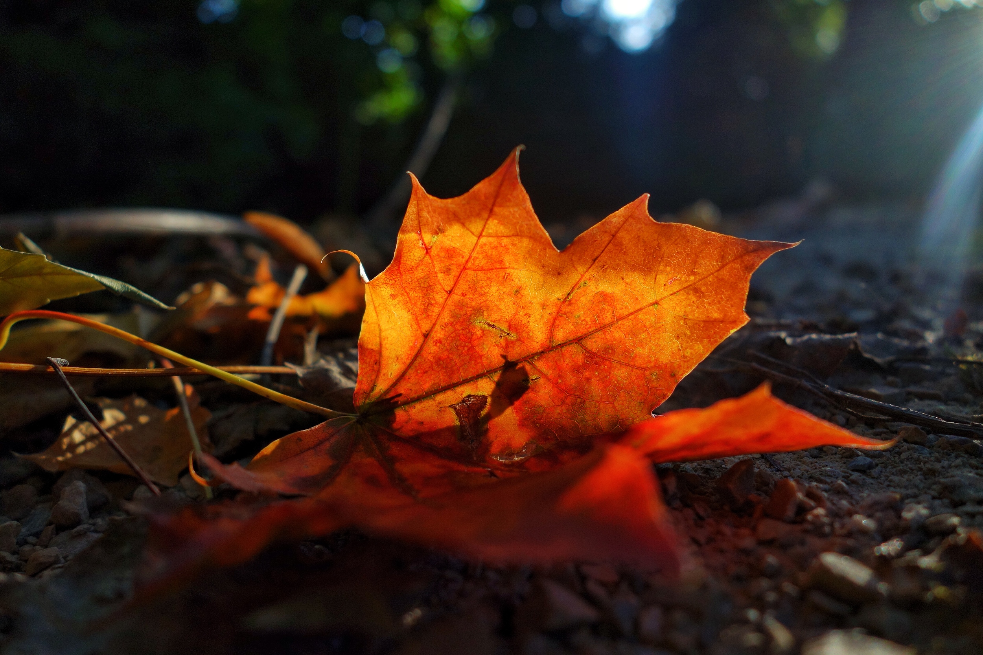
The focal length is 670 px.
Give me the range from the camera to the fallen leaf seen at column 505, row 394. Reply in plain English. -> From the look of it, the fallen leaf seen at column 505, row 394 is 13.5 centimetres from the camera.
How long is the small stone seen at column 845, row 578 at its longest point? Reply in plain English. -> The estimate for the length of the small stone seen at column 845, row 578 is 1.2 centimetres.
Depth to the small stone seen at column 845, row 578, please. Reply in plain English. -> The small stone seen at column 845, row 578 sits 9.8 centimetres from the camera.
